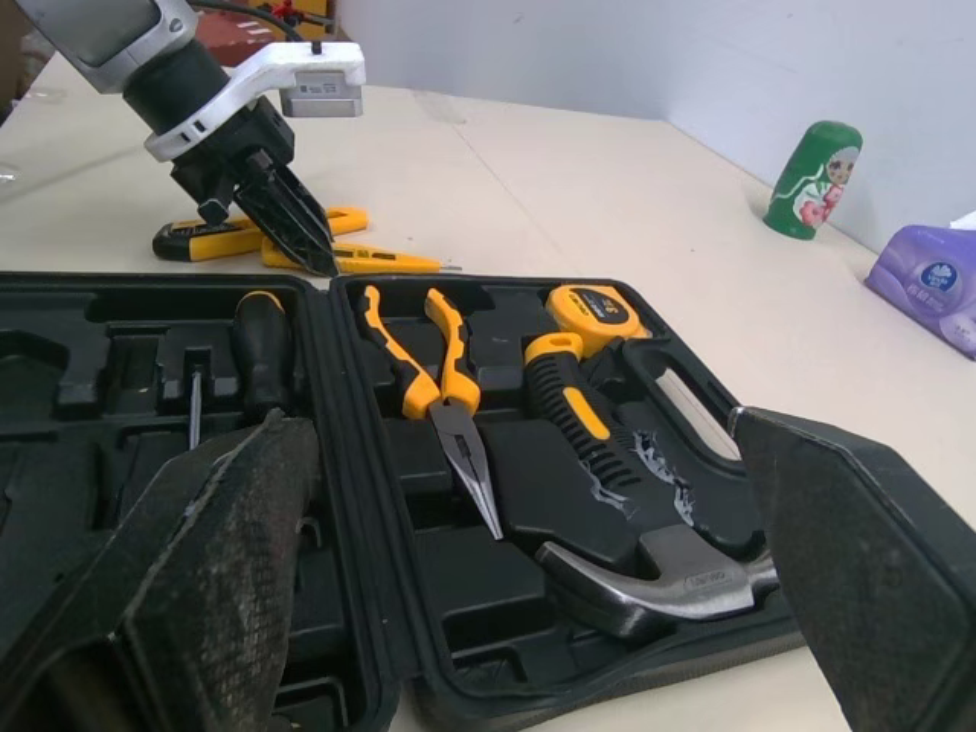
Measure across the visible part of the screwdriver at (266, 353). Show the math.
Actual size ≈ 2.3 cm
Endpoints: (236, 359), (291, 349)
Size in the image = √((291 - 236)² + (359 - 349)²) = 56 px
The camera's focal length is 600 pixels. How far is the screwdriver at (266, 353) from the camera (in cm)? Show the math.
Depth = focal length × actual size / size in the image = 600 × 2.3 / 56 = 24.6 cm
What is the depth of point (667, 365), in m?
0.324
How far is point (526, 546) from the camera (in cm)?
21.3
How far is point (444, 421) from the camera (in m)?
0.250
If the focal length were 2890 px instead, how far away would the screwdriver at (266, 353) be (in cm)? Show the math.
Depth = focal length × actual size / size in the image = 2890 × 2.3 / 56 = 118.7 cm
